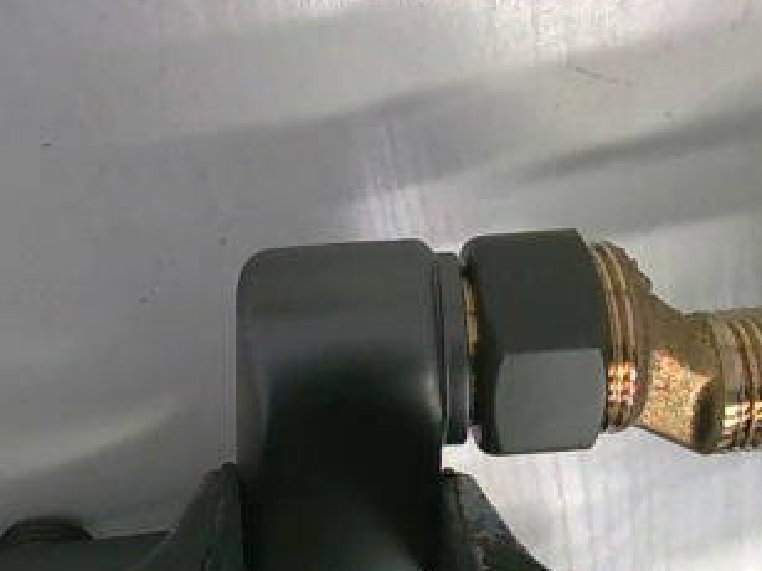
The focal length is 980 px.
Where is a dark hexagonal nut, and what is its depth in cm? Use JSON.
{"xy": [542, 351], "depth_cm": 11.4}
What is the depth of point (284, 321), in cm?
11.7
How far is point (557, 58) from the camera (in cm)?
14.4
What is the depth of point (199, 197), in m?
0.150
